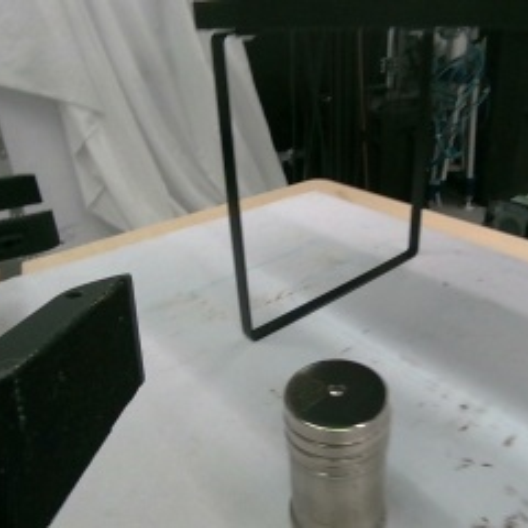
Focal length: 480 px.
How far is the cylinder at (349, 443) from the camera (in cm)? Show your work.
True size ~ 3.8 cm
Edges: (287, 443), (388, 443)
Size in pixels = 388 - 287 = 101 px
Distance from the camera = focal length * true size / size in pixels = 480 * 3.8 / 101 = 18.1 cm
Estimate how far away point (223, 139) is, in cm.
28.6
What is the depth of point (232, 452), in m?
0.26
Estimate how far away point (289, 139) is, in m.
2.11
